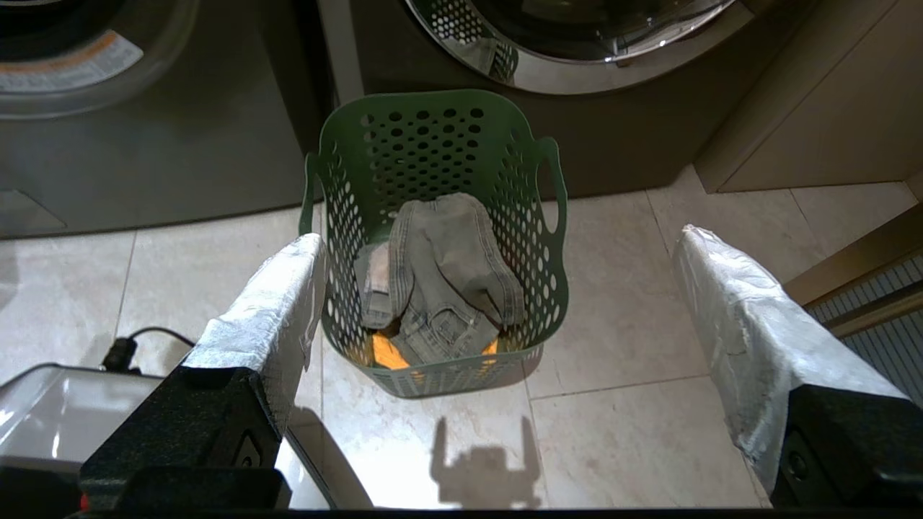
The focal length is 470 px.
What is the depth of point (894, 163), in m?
1.00
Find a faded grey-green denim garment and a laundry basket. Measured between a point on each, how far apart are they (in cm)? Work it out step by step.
Faded grey-green denim garment: at (456, 298), depth ~ 73.3 cm
Laundry basket: at (414, 146), depth ~ 74.0 cm
Gap across the image ~ 24.7 cm
Depth gap = 74.0 - 73.3 = 0.7 cm
Distance = sqrt(gap across the image**2 + depth gap**2) = sqrt(24.7**2 + 0.7**2) = 24.7 cm
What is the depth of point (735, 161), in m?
0.93
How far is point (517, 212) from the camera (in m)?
0.72
